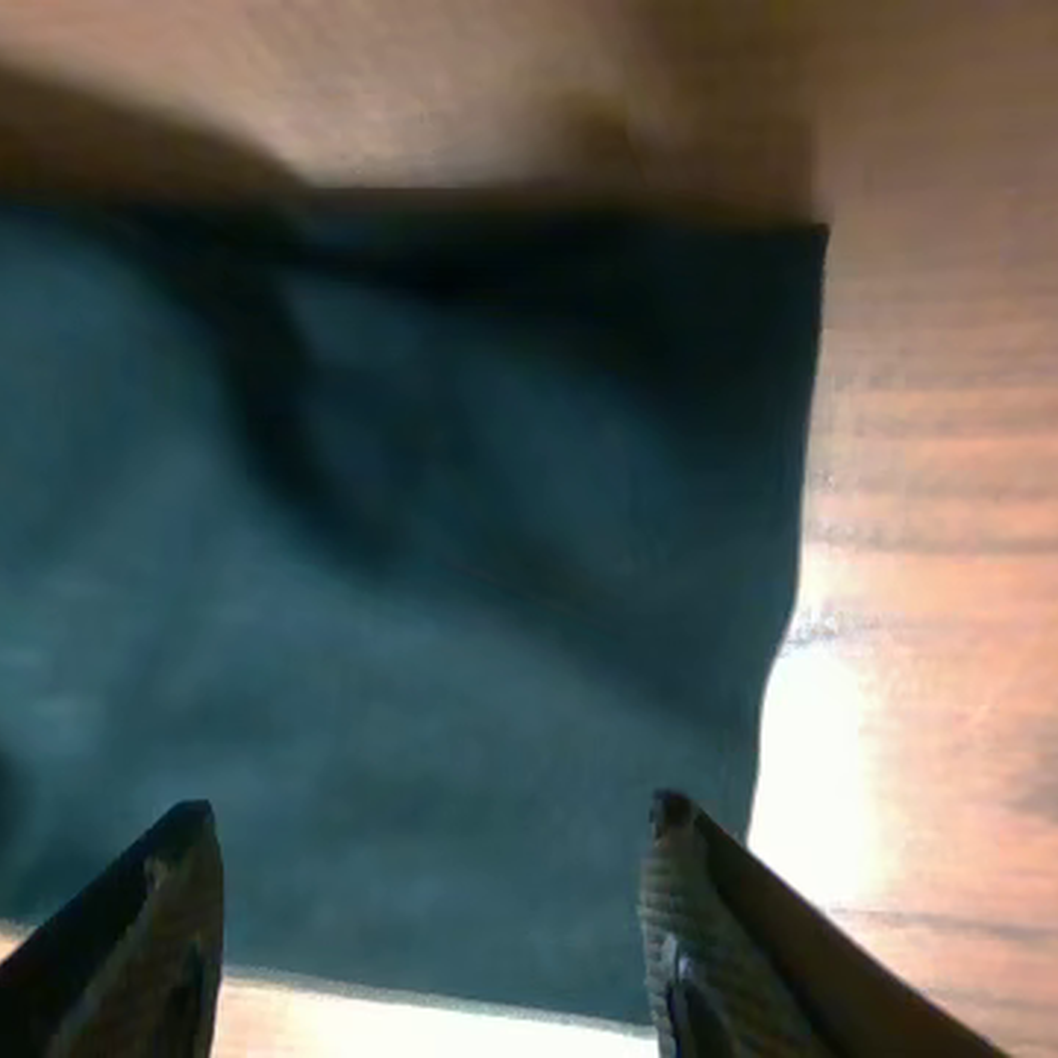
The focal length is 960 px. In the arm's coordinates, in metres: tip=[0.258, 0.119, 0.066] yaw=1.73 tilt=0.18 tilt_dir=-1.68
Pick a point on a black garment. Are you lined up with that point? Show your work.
Black garment: at (54, 518)
Spot straight below the gripper: (497, 591)
Error right in the picture ≈ -0.073 m
Error up in the picture ≈ 0.010 m
Picture right, in the arm's axes = (cos(yaw), sin(yaw)) = (cos(1.73), sin(1.73)) = (-0.159, 0.987)
Picture up, in the arm's axes = (-sin(yaw), cos(yaw)) = (-0.987, -0.159)
Move = error right × picture right + error up × picture up = -0.073 × (-0.159, 0.987) + 0.010 × (-0.987, -0.159) = (0.002, -0.074) m
Target = tip + move = (0.258, 0.119) + (0.002, -0.074) = (0.260, 0.045) m
Length of the move = √(0.002² + (-0.074)²) = 0.074 m
Lined up (within 0.02 m)? 0.074 ≥ 0.02, so no
